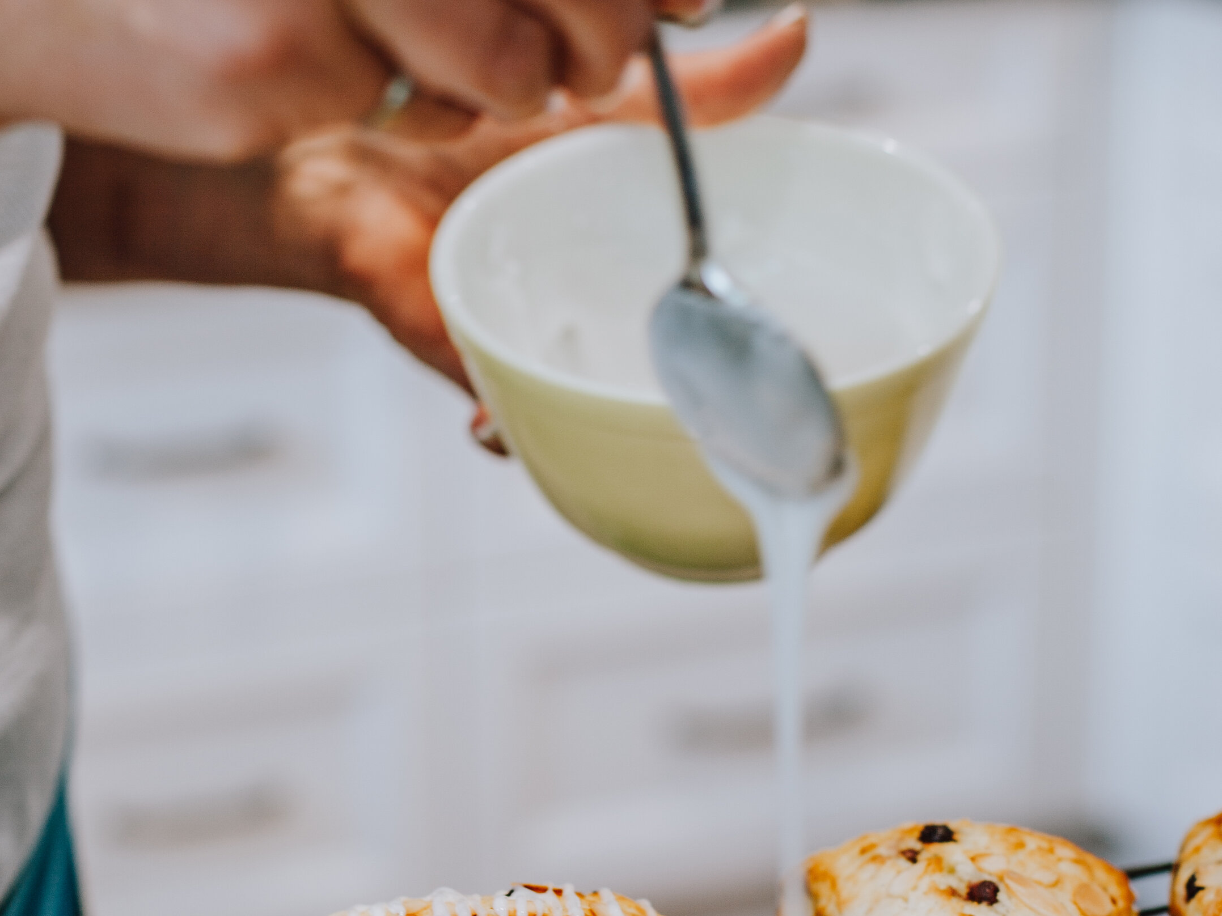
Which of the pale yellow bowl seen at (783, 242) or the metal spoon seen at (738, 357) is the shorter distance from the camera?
The metal spoon, I think.
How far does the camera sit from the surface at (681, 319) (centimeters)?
Somewhere near 56.8 centimeters.
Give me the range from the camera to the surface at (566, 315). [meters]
It's about 0.667 meters away.
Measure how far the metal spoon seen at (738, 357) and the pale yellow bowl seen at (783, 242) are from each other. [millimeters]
They're about 120 millimeters apart.
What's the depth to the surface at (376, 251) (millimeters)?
The camera is 737 millimeters from the surface at (376, 251).
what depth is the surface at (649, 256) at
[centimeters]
Maybe 67.6 centimeters.
